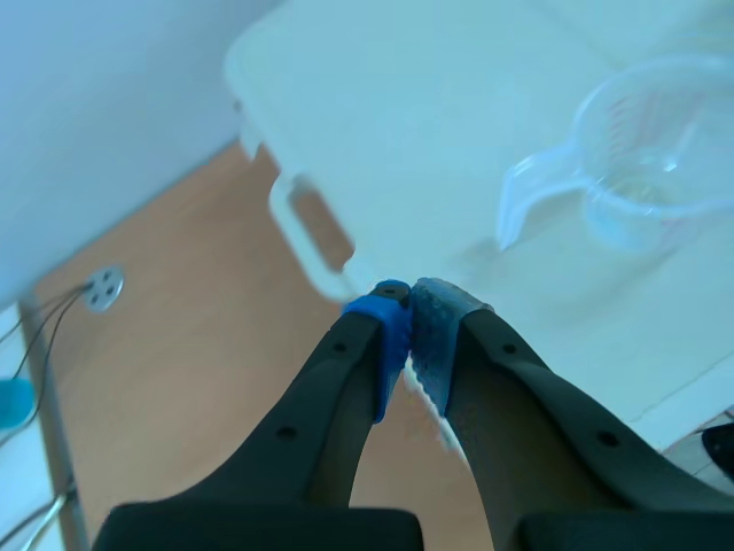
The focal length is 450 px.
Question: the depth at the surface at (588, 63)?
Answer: 36.6 cm from the camera.

